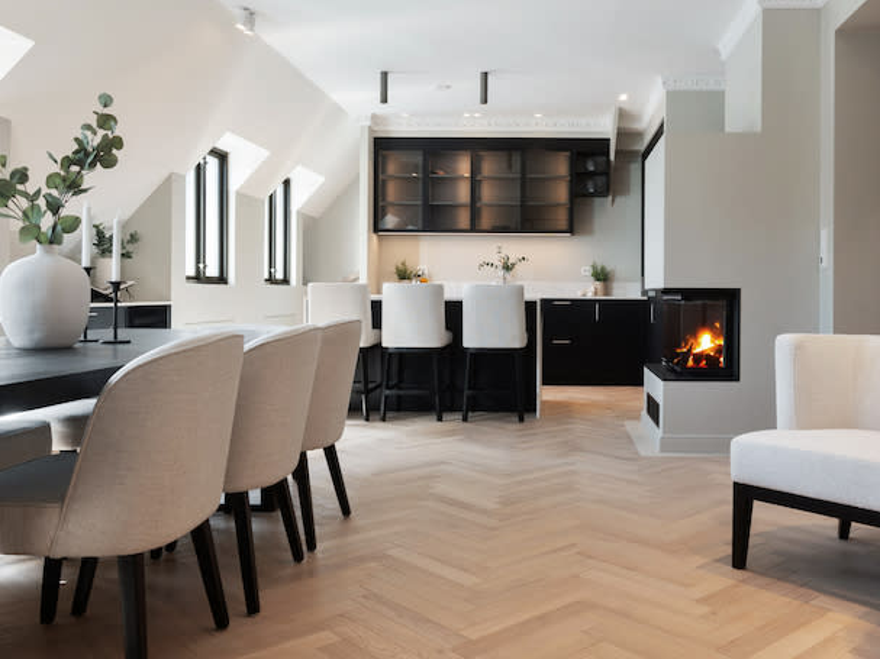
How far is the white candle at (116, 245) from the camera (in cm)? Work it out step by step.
Opposite edges: (115, 217), (115, 283)
Actual span ≈ 21.9 cm
Span in pixels = 283 - 217 = 66 px
Focal length ≈ 800 px
Distance = focal length * actual span / span in pixels = 800 * 21.9 / 66 = 265.5 cm
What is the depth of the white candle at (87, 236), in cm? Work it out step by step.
Opposite edges: (85, 203), (87, 269)
Actual span ≈ 21.5 cm
Span in pixels = sqrt((87 - 85)^2 + (269 - 203)^2) = 66 px
Distance = focal length * actual span / span in pixels = 800 * 21.5 / 66 = 260.6 cm
